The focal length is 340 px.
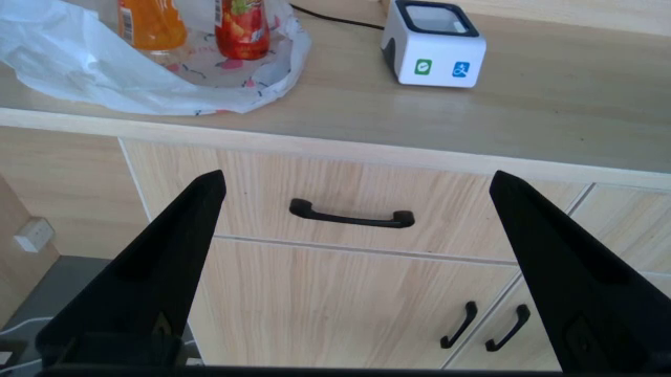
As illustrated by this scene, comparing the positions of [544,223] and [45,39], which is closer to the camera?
[544,223]

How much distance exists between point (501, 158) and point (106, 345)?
32.3 cm

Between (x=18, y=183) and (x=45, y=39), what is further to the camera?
(x=18, y=183)

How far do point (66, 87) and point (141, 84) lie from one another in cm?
8.7

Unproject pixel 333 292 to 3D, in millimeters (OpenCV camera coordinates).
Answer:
(-4, 127, 467)

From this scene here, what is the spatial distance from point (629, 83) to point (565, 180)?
0.293 m

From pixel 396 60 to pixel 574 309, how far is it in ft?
1.205

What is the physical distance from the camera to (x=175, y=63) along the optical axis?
38.3cm

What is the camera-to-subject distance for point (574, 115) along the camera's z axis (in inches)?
15.53

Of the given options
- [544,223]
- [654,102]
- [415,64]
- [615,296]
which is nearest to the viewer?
[615,296]

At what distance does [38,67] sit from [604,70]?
67.2cm

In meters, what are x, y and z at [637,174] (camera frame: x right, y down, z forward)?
(0.281, -0.023, 0.324)

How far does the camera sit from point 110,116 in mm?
294

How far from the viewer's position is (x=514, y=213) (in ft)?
0.379

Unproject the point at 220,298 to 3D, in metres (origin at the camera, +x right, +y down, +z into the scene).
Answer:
(-0.165, 0.143, 0.491)

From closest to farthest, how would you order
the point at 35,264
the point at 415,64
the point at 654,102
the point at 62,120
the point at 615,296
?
1. the point at 615,296
2. the point at 62,120
3. the point at 415,64
4. the point at 654,102
5. the point at 35,264

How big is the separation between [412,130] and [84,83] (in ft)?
0.907

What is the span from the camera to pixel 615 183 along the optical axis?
0.330 metres

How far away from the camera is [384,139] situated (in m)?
0.314

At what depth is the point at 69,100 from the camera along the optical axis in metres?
0.305

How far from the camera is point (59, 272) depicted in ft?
3.819

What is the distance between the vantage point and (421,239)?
38.9cm

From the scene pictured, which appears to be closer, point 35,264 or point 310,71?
point 310,71
